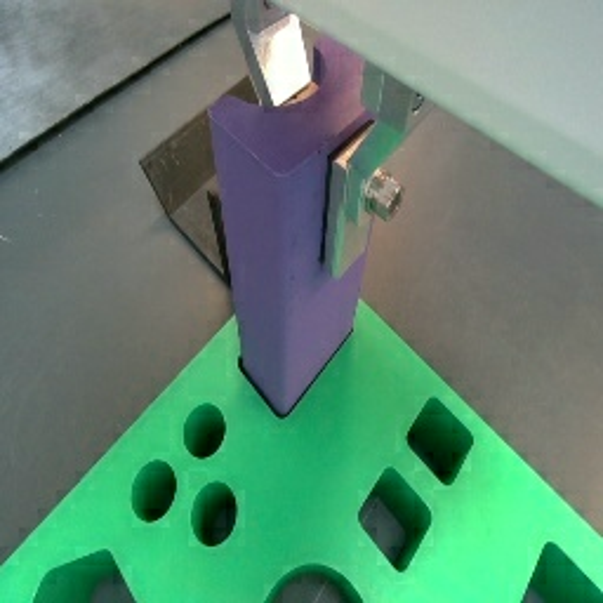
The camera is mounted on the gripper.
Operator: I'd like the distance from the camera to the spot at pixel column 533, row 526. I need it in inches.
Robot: Roughly 7in.
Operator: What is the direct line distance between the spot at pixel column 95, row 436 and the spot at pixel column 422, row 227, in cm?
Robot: Straight line: 28cm.
